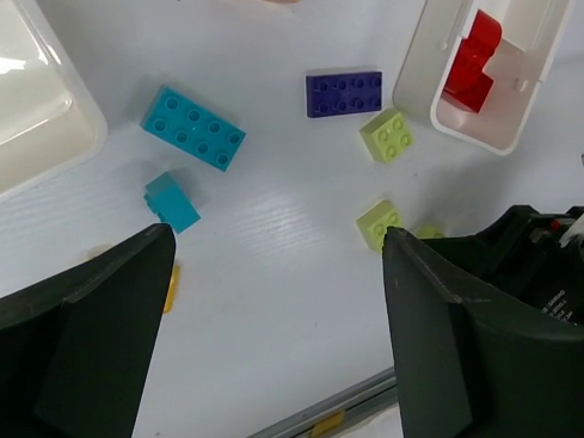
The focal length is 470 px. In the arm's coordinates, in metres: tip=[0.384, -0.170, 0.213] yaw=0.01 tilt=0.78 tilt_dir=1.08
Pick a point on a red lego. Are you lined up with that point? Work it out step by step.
Red lego: pixel (471, 73)
Spot straight below the gripper: (160, 151)
Error right in the image ≈ 0.236 m
Error up in the image ≈ 0.055 m
Image right, in the arm's axes = (cos(yaw), sin(yaw)) = (cos(0.01), sin(0.01)) = (1.000, 0.010)
Image up, in the arm's axes = (-sin(yaw), cos(yaw)) = (-0.010, 1.000)
Move = error right × image right + error up × image up = 0.236 × (1.000, 0.010) + 0.055 × (-0.010, 1.000) = (0.235, 0.057) m
Goal = tip + move = (0.384, -0.170) + (0.235, 0.057) = (0.619, -0.113) m
Distance to move = √(0.235² + 0.057²) = 0.242 m
Lined up (within 0.02 m)? 0.242 ≥ 0.02, so no
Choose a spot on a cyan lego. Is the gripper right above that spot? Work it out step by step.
Cyan lego: pixel (194, 129)
Spot straight below the gripper: (160, 151)
Error right in the image ≈ 0.020 m
Error up in the image ≈ 0.016 m
Image right, in the arm's axes = (cos(yaw), sin(yaw)) = (cos(0.01), sin(0.01)) = (1.000, 0.010)
Image up, in the arm's axes = (-sin(yaw), cos(yaw)) = (-0.010, 1.000)
Move = error right × image right + error up × image up = 0.020 × (1.000, 0.010) + 0.016 × (-0.010, 1.000) = (0.020, 0.016) m
Goal = tip + move = (0.384, -0.170) + (0.020, 0.016) = (0.404, -0.154) m
Distance to move = √(0.020² + 0.016²) = 0.026 m
Lined up (within 0.02 m)? 0.026 ≥ 0.02, so no
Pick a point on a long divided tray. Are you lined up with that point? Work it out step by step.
Long divided tray: pixel (438, 26)
Spot straight below the gripper: (160, 151)
Error right in the image ≈ 0.209 m
Error up in the image ≈ 0.089 m
Image right, in the arm's axes = (cos(yaw), sin(yaw)) = (cos(0.01), sin(0.01)) = (1.000, 0.010)
Image up, in the arm's axes = (-sin(yaw), cos(yaw)) = (-0.010, 1.000)
Move = error right × image right + error up × image up = 0.209 × (1.000, 0.010) + 0.089 × (-0.010, 1.000) = (0.208, 0.091) m
Goal = tip + move = (0.384, -0.170) + (0.208, 0.091) = (0.592, -0.079) m
Distance to move = √(0.208² + 0.091²) = 0.227 m
Lined up (within 0.02 m)? 0.227 ≥ 0.02, so no
